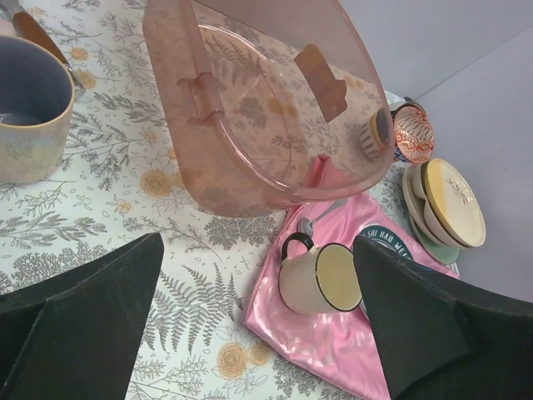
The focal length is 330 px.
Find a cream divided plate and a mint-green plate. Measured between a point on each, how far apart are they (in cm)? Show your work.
Cream divided plate: at (450, 196), depth ~ 71.1 cm
Mint-green plate: at (445, 254), depth ~ 71.8 cm
Offset in the image plane ~ 12.9 cm
Depth offset = 71.8 - 71.1 = 0.7 cm
Straight-line distance = sqrt(offset in the image plane**2 + depth offset**2) = sqrt(12.9**2 + 0.7**2) = 12.9 cm
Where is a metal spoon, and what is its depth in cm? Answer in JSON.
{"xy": [304, 224], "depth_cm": 51.5}
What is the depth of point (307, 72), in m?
0.582
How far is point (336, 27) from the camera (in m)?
0.529
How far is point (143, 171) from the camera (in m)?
0.412
